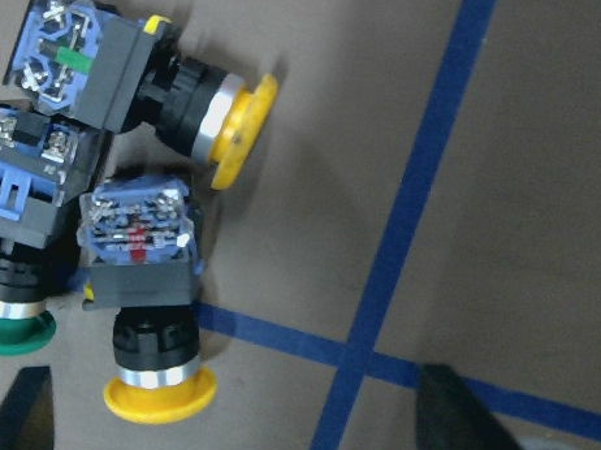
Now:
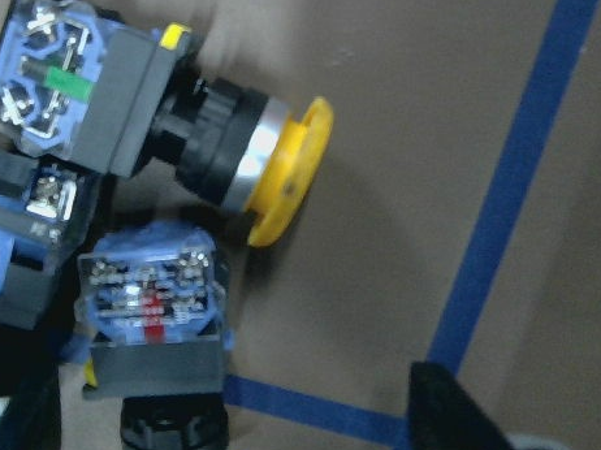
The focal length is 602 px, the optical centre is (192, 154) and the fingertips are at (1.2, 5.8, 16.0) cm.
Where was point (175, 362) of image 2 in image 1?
[154, 279]
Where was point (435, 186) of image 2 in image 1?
[366, 149]
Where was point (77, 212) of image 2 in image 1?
[79, 159]
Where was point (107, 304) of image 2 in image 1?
[102, 233]
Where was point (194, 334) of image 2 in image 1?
[169, 257]
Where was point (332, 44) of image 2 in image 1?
[285, 35]
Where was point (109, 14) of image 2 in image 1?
[107, 8]
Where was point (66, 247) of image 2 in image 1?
[72, 189]
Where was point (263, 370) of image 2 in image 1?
[231, 299]
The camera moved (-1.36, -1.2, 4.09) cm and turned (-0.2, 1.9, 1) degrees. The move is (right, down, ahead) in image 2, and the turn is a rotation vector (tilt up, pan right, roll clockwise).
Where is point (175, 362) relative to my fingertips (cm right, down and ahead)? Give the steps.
In image 1: (154, 279)
Lens distortion: small
Corrected for the turn = (154, 279) rotated by (0.2, -1.9, -1) degrees = (136, 278)
Disparity in y = 278 − 362 = -84 px
Pixels from centre = 278 − 154 = 124 px
Depth = (focal length × move down − pixels from centre × move ahead) / disparity = (602 × (-1.2) − 124 × 4.09) / (-84) = (-722.4 − 507.16) / (-84) = -1229.56 / (-84) = 14.6 cm
Right of the camera = (x − centre x) × depth / focal length = (175 − 192) × 14.6 / 602 = -0.4 cm
Down from the camera = (y − centre y) × depth / focal length = (362 − 154) × 14.6 / 602 = 5.0 cm
From the fingertips = (right, down, depth) − fingertips = (-0.4, 5.0, 14.6) − (1.2, 5.8, 16.0) = (-1.6, -0.8, -1.4) cm
If I closed now, would that point be between the fingertips? yes
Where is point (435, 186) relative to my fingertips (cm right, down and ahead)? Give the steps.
In image 1: (366, 149)
Lens distortion: small
Corrected for the turn = (366, 149) rotated by (0.2, -1.9, -1) degrees = (344, 144)
Disparity in x = 344 − 435 = -91 px
Pixels from centre = 344 − 192 = 152 px
Depth = (focal length × move right − pixels from centre × move ahead) / disparity = (602 × (-1.36) − 152 × 4.09) / (-91) = (-818.72 − 621.68) / (-91) = -1440.4 / (-91) = 15.8 cm
Right of the camera = (x − centre x) × depth / focal length = (435 − 192) × 15.8 / 602 = 6.4 cm
Down from the camera = (y − centre y) × depth / focal length = (186 − 154) × 15.8 / 602 = 0.8 cm
From the fingertips = (right, down, depth) − fingertips = (6.4, 0.8, 15.8) − (1.2, 5.8, 16.0) = (5.2, -5.0, -0.2) cm
If I closed now, would that point be between the fingertips? no
